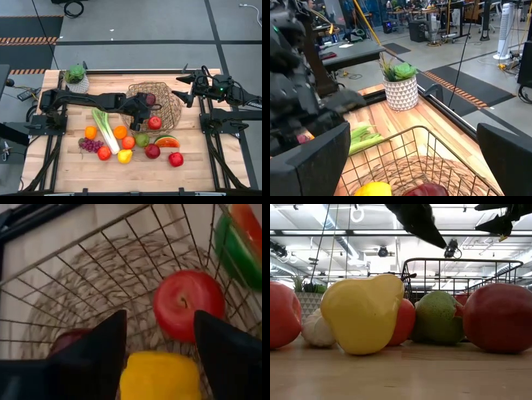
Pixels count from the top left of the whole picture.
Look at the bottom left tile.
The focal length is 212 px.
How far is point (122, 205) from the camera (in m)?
0.410
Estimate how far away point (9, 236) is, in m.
0.483
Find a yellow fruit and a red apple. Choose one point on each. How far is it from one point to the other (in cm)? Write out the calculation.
Yellow fruit: pixel (159, 375), depth ≈ 20.7 cm
Red apple: pixel (188, 303), depth ≈ 21.6 cm
Gap in the image plane ≈ 7.6 cm
Depth gap = 21.6 - 20.7 = 0.9 cm
Distance = sqrt(gap in the image plane^2 + depth gap^2) = sqrt(7.6^2 + 0.9^2) = 7.7 cm
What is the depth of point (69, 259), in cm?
40.2
